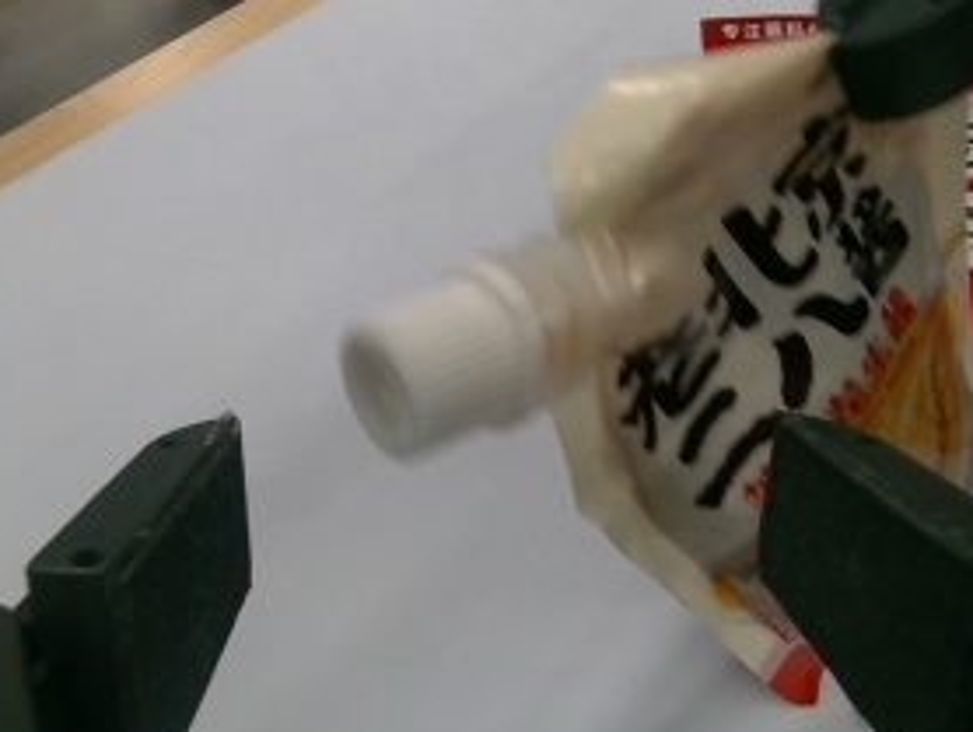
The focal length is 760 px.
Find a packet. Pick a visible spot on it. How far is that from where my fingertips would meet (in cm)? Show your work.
Where the fingertips would meet: at (492, 470), depth ≈ 11.4 cm
Packet: at (743, 288), depth ≈ 11.1 cm
Ahead = object depth − fingertip depth = 11.1 − 11.4 = -0.3 cm
Right of the fingertips ≈ 3.7 cm
Down from the fingertips ≈ -2.7 cm
Total distance = √(ahead² + right² + down²) = √((-0.3)² + 3.7² + (-2.7)²) = 4.6 cm
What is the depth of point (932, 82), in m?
0.10
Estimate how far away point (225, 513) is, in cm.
9.2
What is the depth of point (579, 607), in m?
0.20
